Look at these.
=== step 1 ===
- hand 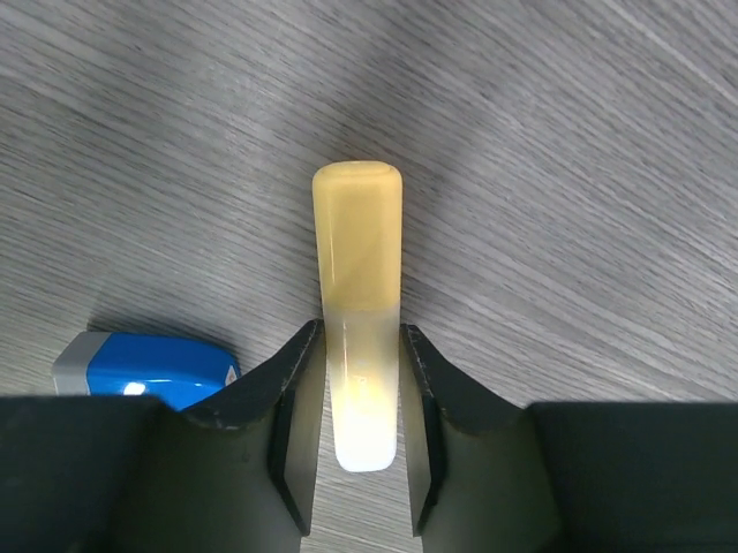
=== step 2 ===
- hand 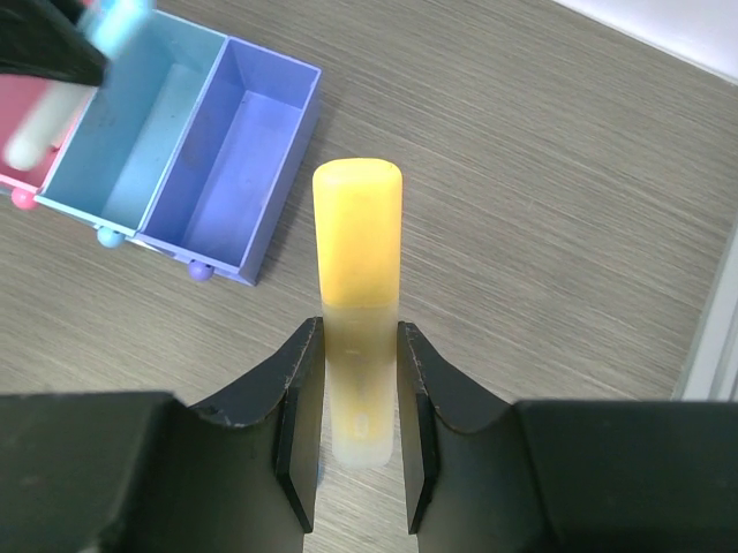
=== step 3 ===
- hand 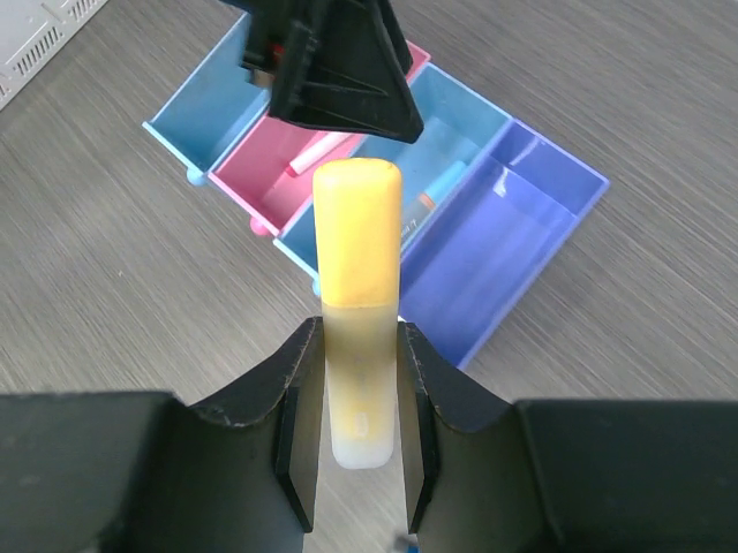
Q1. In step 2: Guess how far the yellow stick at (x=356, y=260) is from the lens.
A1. ~12.0 cm

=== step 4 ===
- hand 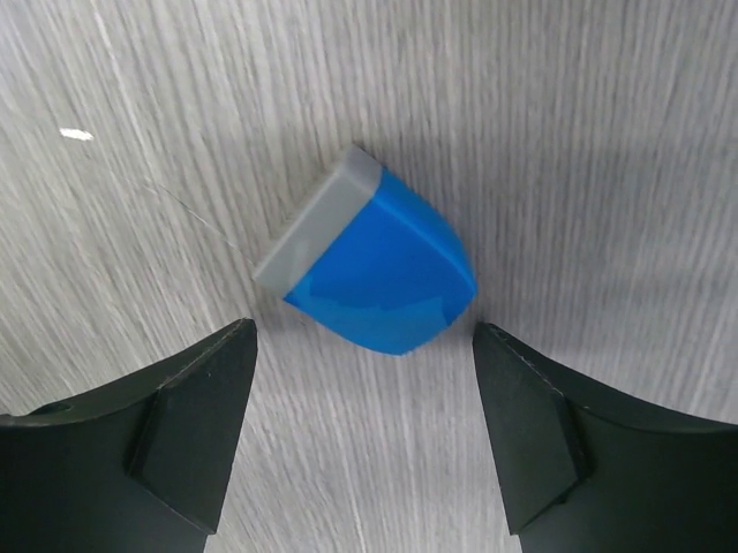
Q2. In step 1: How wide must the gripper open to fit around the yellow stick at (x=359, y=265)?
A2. ~2.2 cm

